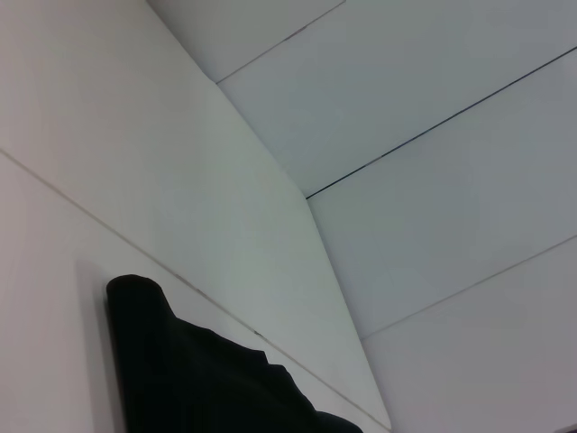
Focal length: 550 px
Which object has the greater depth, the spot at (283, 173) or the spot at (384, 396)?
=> The spot at (283, 173)
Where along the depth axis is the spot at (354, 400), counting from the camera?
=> ~82.1 cm
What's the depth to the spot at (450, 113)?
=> ~120.3 cm
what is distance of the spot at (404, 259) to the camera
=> ~111.1 cm
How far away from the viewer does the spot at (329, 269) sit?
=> ~114.2 cm
